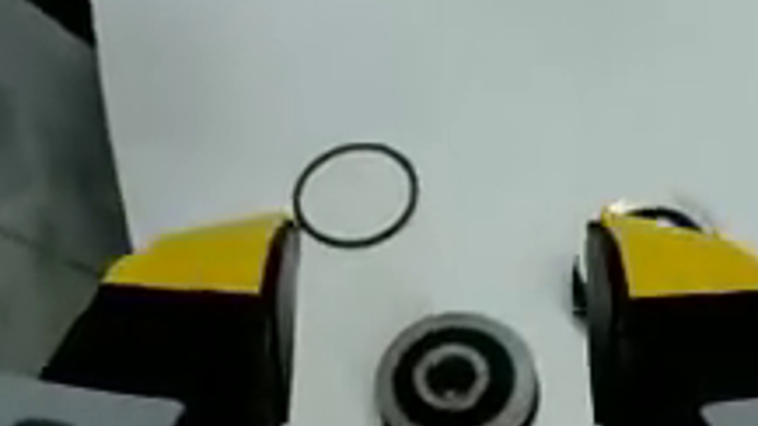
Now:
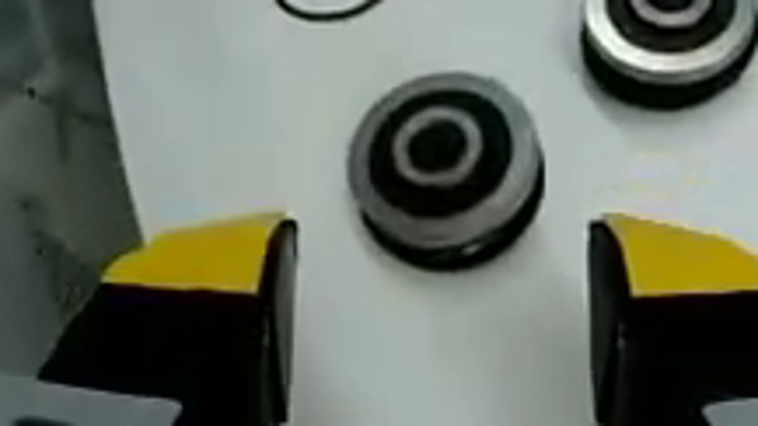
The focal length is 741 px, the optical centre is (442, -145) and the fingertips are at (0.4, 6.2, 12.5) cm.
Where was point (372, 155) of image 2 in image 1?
[394, 379]
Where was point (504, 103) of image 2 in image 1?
[508, 340]
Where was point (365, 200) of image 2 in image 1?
[387, 413]
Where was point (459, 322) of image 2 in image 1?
out of view
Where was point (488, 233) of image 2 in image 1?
out of view
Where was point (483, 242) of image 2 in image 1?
out of view
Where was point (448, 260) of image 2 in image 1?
out of view
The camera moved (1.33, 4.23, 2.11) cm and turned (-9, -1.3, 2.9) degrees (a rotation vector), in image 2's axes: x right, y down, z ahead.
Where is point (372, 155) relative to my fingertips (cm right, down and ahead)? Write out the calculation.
Same point in image 1: (394, 379)
Lens distortion: too large to triangulate
Depth by eye ≈ 15.2 cm
Right of the camera ≈ -1.5 cm
Down from the camera ≈ 6.5 cm
Offset = (right, down, depth) − fingertips = (-1.5, 6.5, 15.2) − (0.4, 6.2, 12.5) = (-1.9, 0.3, 2.7) cm
Between the fingers? no
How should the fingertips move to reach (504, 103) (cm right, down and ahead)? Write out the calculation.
Same point in image 1: (508, 340)
Lens distortion: too large to triangulate
Depth by eye ≈ 15.6 cm
Right of the camera ≈ 1.4 cm
Down from the camera ≈ 5.4 cm
Offset = (right, down, depth) − fingertips = (1.4, 5.4, 15.6) − (0.4, 6.2, 12.5) = (1.0, -0.8, 3.1) cm
Between the fingers? no
